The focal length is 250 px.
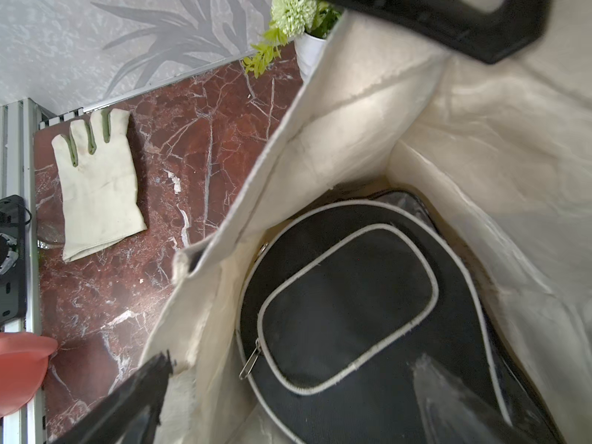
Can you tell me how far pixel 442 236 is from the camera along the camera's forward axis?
249 mm

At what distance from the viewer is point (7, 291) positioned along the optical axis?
35.5 cm

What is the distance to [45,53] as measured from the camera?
45.4 cm

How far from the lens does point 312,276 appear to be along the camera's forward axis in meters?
0.221

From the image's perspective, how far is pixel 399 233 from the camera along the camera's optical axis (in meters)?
0.226

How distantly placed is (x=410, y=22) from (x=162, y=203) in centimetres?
42.6

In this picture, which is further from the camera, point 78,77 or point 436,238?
point 78,77

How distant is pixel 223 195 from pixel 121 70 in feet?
1.249

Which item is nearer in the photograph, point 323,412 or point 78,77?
point 323,412

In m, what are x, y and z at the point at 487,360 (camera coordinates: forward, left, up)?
(0.193, -0.145, -0.098)

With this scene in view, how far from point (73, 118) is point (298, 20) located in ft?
1.523

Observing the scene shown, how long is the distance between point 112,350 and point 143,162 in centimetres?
28.6

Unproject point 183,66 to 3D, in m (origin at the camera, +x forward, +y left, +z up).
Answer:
(0.569, 0.260, 0.334)

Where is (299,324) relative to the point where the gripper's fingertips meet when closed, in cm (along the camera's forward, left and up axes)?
(11.4, -0.4, -2.9)

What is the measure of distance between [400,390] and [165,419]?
169 mm

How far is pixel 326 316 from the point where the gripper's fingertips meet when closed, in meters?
0.120

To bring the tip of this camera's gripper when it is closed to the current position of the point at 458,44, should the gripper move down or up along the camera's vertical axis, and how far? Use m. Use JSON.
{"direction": "up", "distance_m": 0.104}

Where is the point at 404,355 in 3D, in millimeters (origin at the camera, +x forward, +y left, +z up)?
(203, -87, -100)

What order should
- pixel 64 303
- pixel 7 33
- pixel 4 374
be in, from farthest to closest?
pixel 7 33
pixel 64 303
pixel 4 374

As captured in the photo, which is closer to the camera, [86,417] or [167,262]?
[86,417]

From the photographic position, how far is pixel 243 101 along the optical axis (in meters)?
0.485

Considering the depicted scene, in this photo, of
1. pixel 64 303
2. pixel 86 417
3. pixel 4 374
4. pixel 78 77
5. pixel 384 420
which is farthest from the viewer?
pixel 78 77

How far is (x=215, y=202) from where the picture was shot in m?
0.413

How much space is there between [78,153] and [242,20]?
1.367 feet

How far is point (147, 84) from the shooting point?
1.866 ft

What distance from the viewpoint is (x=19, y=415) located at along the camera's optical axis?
1.014 feet

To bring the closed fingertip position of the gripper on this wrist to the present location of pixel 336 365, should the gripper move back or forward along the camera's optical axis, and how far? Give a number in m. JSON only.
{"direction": "forward", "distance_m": 0.106}
